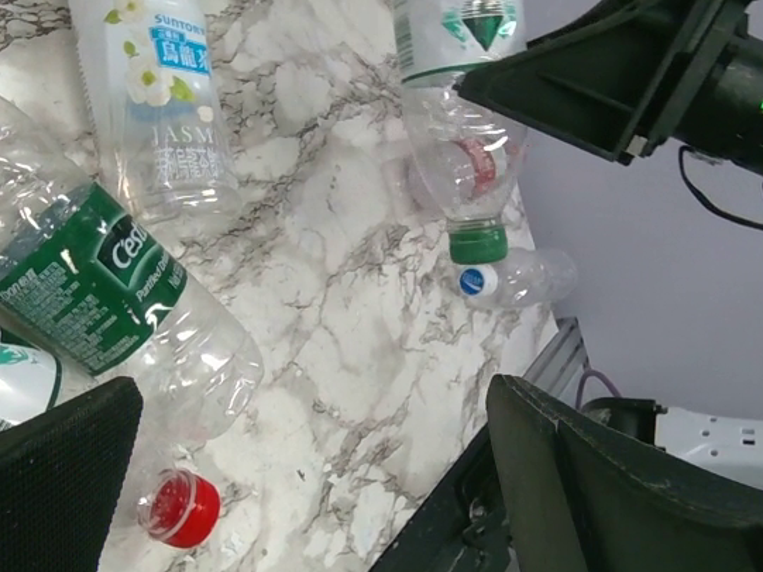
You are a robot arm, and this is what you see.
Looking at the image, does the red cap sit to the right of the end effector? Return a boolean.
False
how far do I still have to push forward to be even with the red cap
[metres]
Roughly 0.021 m
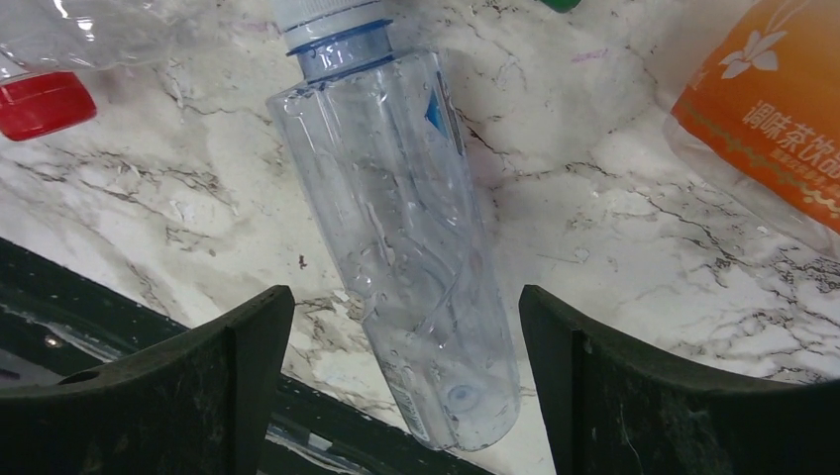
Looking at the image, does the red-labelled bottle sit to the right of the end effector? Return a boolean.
False
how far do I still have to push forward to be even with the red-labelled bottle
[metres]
Roughly 0.058 m
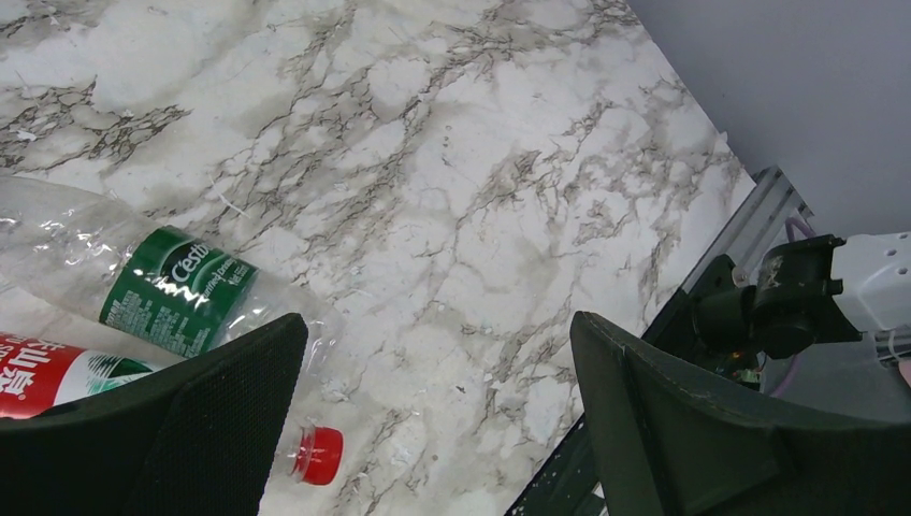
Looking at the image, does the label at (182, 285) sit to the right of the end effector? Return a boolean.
False
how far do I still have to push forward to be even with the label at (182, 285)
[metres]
Roughly 0.068 m
